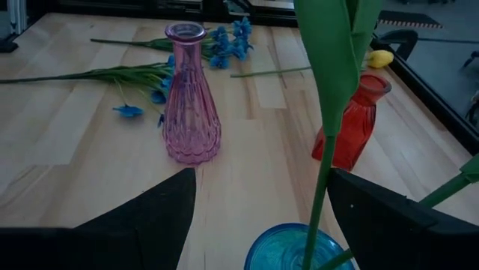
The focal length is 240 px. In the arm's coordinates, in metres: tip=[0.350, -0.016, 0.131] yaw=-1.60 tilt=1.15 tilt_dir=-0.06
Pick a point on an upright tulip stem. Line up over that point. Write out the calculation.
Upright tulip stem: pixel (329, 98)
Going straight down, the gripper lands at: (250, 237)
Gap right in the image ~ 0.020 m
Gap up in the image ~ 0.011 m
Image right, in the arm's axes = (cos(yaw), sin(yaw)) = (cos(-1.60), sin(-1.60)) = (-0.029, -1.000)
Image up, in the arm's axes = (-sin(yaw), cos(yaw)) = (1.000, -0.029)
Move = gap right * image right + gap up * image up = 0.020 * (-0.029, -1.000) + 0.011 * (1.000, -0.029) = (0.010, -0.020) m
Target = tip + move = (0.350, -0.016) + (0.010, -0.020) = (0.360, -0.036) m
Distance to move = sqrt(0.010**2 + (-0.020)**2) = 0.022 m
Already lined up (within 0.02 m)? 0.022 >= 0.02, so no
